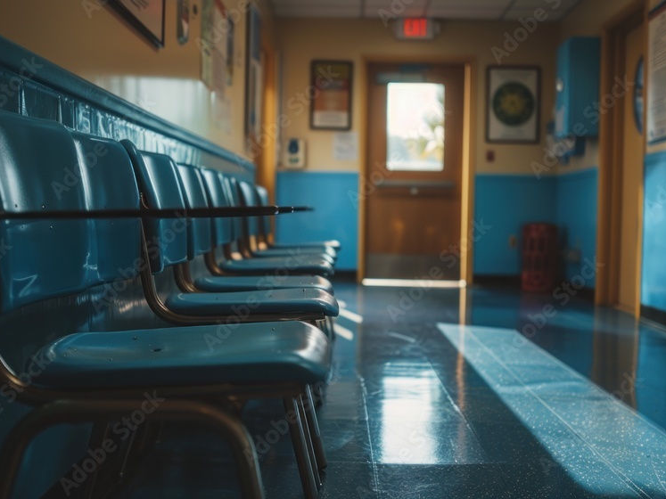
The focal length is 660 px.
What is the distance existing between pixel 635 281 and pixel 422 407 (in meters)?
3.42

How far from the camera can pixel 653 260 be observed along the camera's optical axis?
4.30 m

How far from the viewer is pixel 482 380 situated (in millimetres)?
2675

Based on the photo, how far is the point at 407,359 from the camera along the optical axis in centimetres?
307

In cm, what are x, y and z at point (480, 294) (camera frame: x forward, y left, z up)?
(583, -130, -40)

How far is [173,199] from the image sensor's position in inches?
75.1

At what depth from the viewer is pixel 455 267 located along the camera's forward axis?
6877 millimetres

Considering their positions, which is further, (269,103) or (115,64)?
(269,103)

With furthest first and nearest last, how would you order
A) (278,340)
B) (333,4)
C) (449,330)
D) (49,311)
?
1. (333,4)
2. (449,330)
3. (49,311)
4. (278,340)

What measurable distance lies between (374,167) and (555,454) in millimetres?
5203

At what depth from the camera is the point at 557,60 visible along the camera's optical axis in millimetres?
5938

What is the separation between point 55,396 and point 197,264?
2.07 m

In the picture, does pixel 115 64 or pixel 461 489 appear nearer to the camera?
pixel 461 489

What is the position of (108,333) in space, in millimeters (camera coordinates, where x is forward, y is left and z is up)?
(1265, 428, -160)

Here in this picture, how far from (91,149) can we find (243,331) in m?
0.51

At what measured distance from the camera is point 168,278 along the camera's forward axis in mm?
2540

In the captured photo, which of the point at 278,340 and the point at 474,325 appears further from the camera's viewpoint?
the point at 474,325

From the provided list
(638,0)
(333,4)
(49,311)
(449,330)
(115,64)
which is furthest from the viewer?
(333,4)

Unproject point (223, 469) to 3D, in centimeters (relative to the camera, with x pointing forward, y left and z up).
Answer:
(171, 28, -57)

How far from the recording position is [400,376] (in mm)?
2734

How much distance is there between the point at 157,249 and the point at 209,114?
7.31 feet

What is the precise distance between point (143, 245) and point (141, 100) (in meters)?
1.00

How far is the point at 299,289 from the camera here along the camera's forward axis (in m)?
2.03
